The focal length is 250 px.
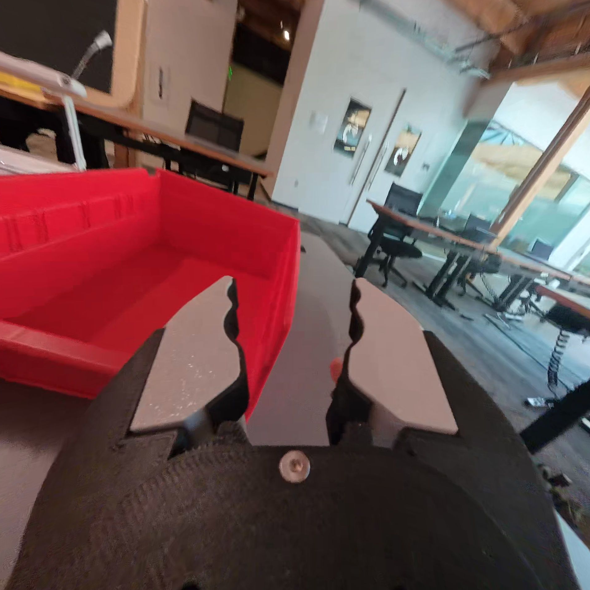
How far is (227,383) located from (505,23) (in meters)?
5.798

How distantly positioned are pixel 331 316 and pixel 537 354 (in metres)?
3.329

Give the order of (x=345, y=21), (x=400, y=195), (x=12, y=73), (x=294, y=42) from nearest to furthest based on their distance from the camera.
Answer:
(x=12, y=73)
(x=400, y=195)
(x=345, y=21)
(x=294, y=42)

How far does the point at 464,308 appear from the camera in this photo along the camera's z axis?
3068 mm

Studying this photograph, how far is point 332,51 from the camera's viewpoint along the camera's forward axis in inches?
145.40

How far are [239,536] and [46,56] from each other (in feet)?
2.004

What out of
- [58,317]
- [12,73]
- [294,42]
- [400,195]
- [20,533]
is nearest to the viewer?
[20,533]

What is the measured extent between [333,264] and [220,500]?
1.845 ft

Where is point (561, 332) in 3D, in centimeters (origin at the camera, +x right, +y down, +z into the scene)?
(147.3, 20.8, 138.3)

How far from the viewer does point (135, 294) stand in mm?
268

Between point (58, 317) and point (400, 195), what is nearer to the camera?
point (58, 317)

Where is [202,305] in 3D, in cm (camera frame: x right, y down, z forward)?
(-3.8, 0.4, 10.2)

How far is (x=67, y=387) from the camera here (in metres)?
0.145

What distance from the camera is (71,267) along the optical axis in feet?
0.781

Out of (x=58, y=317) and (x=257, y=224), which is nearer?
(x=58, y=317)

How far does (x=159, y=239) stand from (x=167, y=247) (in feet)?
0.050

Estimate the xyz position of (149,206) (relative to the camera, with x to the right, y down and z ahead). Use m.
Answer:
(-0.196, -0.119, 0.334)

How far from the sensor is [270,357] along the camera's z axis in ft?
0.486

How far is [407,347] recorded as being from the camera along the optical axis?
84mm

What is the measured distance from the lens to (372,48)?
3742 mm

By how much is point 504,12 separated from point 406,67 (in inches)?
48.39

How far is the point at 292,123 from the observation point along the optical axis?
13.425 ft

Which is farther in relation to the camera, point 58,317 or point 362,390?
point 58,317
